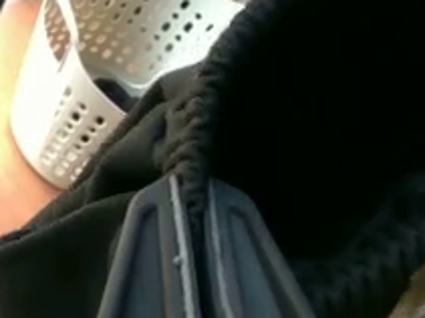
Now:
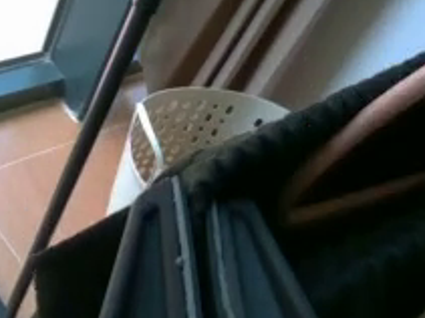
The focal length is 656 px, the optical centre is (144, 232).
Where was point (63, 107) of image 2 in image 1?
out of view
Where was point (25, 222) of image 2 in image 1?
out of view
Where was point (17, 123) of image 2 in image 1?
out of view
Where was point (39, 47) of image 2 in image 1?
out of view
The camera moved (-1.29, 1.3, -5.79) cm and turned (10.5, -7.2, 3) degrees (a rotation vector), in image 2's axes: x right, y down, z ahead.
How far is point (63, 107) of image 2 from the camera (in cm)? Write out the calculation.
Match in image 1: out of view, so can't triangulate
Depth: about 152.9 cm
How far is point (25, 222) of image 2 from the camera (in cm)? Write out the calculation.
Match in image 1: out of view, so can't triangulate
Depth: about 131.7 cm
